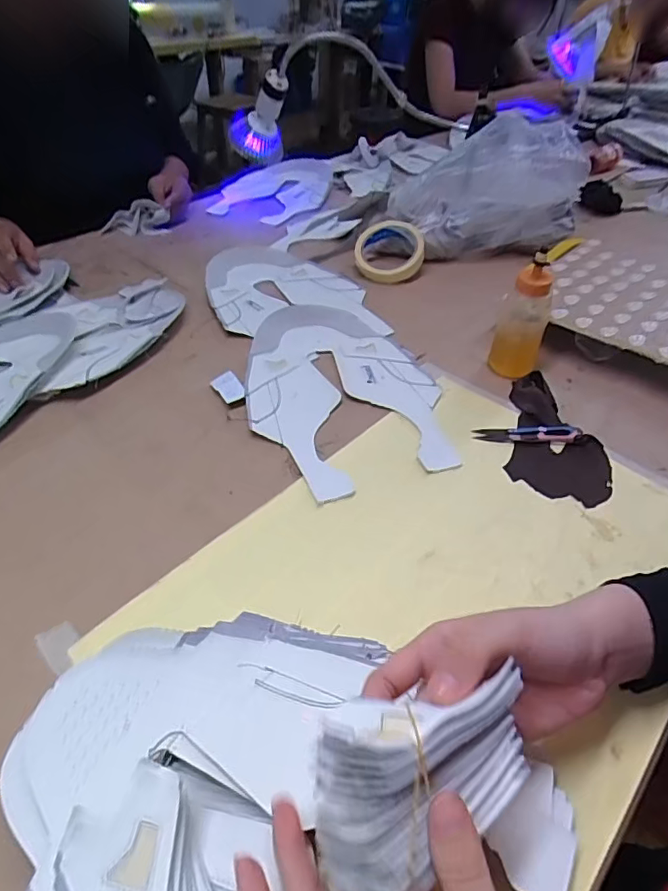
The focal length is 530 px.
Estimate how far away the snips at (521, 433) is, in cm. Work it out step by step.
Edges: (472, 433), (582, 433)
Actual span ≈ 10.7 cm
Span in the image = 582 - 472 = 110 px
Distance = focal length × actual span / span in the image = 530 × 10.7 / 110 = 51.6 cm
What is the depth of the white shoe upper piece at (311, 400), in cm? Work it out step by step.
Edges: (246, 397), (440, 397)
Actual span ≈ 20.9 cm
Span in the image = 440 - 246 = 194 px
Distance = focal length × actual span / span in the image = 530 × 20.9 / 194 = 57.1 cm
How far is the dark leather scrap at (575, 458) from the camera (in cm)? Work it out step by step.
Edges: (511, 384), (609, 498)
Actual span ≈ 14.7 cm
Span in the image = √((609 - 511)² + (498 - 384)²) = 150 px
Distance = focal length × actual span / span in the image = 530 × 14.7 / 150 = 51.9 cm
